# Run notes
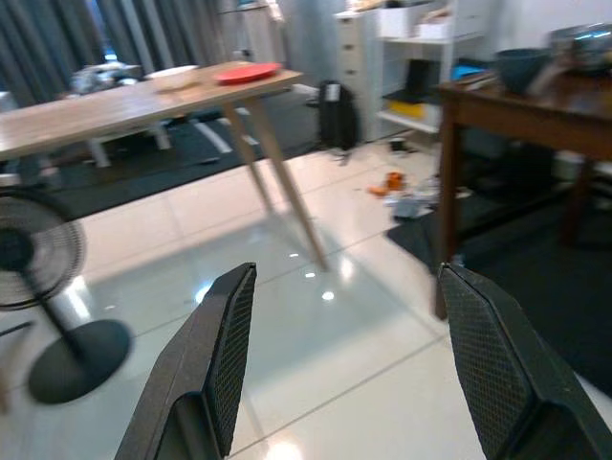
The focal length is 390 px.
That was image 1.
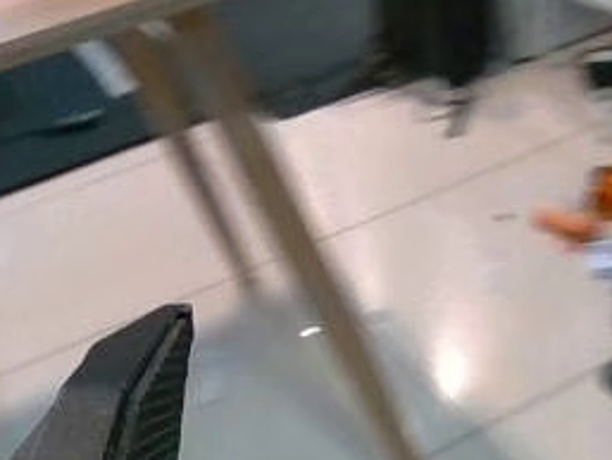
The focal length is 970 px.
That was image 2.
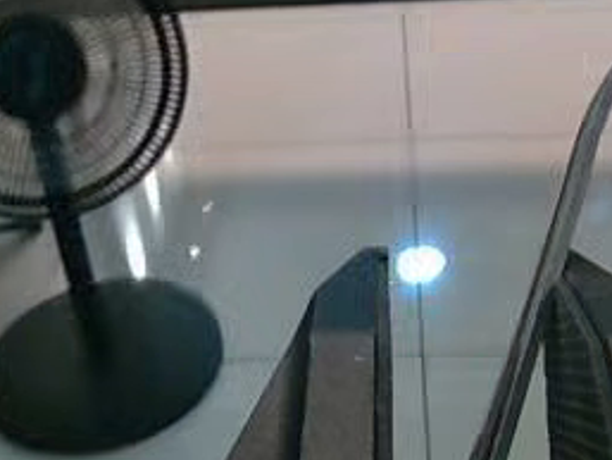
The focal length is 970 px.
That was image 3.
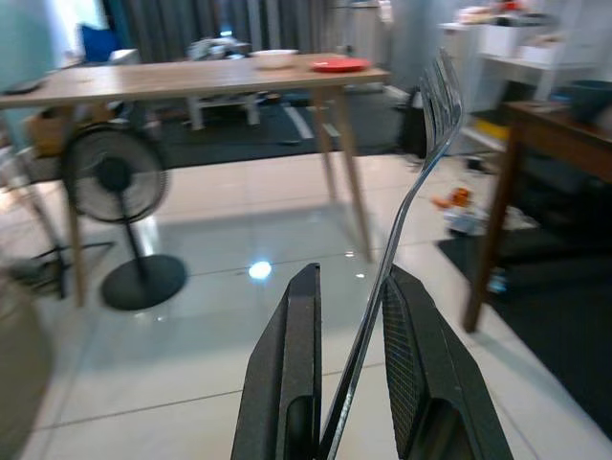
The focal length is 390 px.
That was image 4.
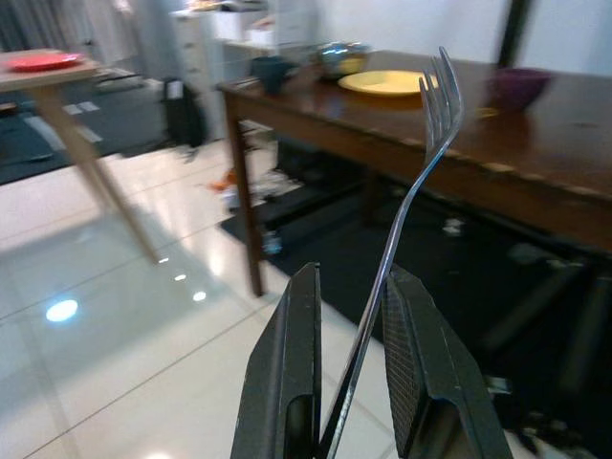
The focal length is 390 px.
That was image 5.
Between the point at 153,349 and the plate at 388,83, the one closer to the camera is the plate at 388,83.
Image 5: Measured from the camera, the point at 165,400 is 0.91 m away.
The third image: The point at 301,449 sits 0.08 m from the camera.
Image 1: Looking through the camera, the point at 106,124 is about 0.87 m away.
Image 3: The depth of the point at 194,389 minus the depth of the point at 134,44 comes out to 0.18 m.
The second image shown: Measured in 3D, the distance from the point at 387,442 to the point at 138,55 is 0.56 m.
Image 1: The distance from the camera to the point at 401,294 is 1.20 m.
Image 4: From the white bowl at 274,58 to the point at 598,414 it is 1.27 m.
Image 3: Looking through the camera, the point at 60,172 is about 0.99 m away.
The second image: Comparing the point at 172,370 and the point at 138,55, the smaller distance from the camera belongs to the point at 172,370.
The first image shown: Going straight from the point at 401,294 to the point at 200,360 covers 1.19 m.
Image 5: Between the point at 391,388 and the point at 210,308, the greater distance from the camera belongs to the point at 210,308.
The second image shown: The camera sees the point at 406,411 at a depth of 1.21 m.
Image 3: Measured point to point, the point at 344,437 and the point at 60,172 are 0.95 m apart.
